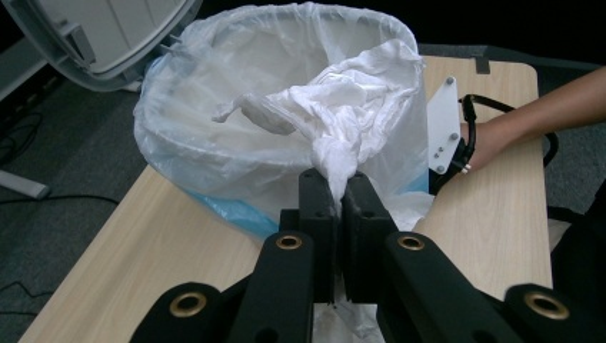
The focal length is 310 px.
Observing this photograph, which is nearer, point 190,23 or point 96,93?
point 190,23

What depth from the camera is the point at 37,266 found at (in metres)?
1.25

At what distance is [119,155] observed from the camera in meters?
1.52

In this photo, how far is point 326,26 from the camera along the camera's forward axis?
0.29 m

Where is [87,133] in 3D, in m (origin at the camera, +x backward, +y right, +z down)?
(-1.653, -1.155, -0.205)

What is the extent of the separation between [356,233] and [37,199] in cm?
185.2

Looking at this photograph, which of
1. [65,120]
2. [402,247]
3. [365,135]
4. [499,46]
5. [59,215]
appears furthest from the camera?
[65,120]

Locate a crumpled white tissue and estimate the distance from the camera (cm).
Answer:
(336,115), 12.9 cm

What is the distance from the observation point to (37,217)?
138.8 cm

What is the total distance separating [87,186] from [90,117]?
497 mm

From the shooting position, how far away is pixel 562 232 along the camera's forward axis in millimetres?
468

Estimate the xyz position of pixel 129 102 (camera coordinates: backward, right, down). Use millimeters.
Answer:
(-1749, -985, -394)

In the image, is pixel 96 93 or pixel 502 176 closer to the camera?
pixel 502 176

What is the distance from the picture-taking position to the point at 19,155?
1.64 meters

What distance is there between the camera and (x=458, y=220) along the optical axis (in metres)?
0.40

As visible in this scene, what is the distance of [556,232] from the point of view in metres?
0.47

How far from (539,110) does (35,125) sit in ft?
7.58

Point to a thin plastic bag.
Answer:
(215, 143)

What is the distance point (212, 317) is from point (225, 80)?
11.59 inches
